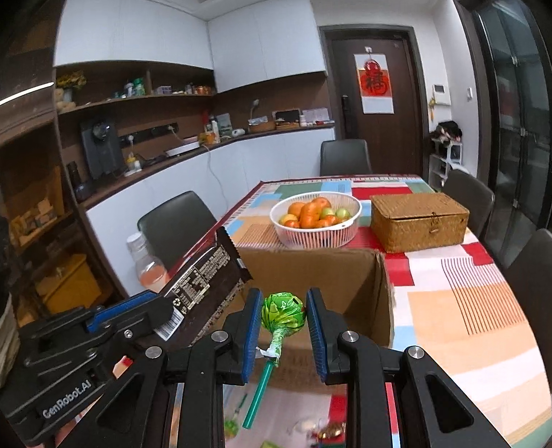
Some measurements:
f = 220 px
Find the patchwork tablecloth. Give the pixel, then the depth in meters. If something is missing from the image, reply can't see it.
x=461, y=311, 0.28 metres
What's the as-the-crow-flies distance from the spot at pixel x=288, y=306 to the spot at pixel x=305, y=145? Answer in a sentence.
The 3D distance between the spot at pixel x=288, y=306 and the spot at pixel x=305, y=145 comes to 1.94 metres.
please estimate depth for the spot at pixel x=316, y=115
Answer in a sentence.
Looking through the camera, the spot at pixel x=316, y=115 is about 1.94 metres away.
